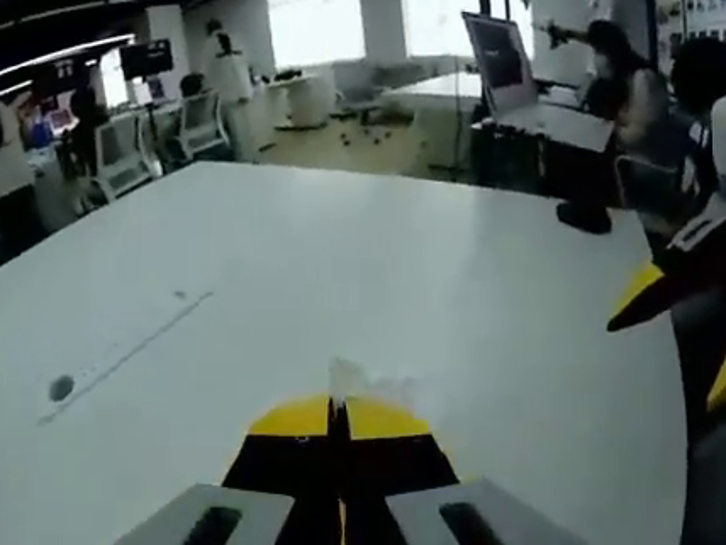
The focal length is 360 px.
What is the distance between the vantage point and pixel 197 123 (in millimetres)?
2696

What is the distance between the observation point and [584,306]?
1.193 ft

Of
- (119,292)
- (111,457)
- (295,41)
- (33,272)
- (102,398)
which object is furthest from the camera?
(295,41)

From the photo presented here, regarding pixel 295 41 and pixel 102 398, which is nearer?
pixel 102 398

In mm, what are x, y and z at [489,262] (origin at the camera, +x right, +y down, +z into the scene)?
(168, -11, 458)

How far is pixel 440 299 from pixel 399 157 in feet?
10.435

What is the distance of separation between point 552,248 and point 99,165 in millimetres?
2537

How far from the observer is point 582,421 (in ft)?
0.818

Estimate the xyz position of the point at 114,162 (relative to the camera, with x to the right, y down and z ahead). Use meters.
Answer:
(-1.726, -0.722, 1.978)

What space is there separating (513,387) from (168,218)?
0.690m

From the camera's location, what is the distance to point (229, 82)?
9.593 ft

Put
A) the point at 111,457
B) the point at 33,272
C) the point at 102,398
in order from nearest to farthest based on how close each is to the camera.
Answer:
the point at 111,457
the point at 102,398
the point at 33,272

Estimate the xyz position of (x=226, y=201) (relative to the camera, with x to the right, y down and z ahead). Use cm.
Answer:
(-28.8, -14.7, 71.1)

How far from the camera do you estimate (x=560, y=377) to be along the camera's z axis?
0.293 metres

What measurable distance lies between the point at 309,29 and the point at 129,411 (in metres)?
5.679

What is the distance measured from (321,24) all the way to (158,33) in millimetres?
3064

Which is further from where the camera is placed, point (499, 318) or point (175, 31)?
point (175, 31)

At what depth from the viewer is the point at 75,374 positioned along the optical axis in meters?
0.316

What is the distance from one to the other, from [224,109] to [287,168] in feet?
9.243

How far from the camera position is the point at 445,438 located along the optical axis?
264mm

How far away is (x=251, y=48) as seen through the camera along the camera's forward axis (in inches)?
192.65

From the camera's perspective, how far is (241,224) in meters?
0.609

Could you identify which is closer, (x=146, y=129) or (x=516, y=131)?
(x=516, y=131)
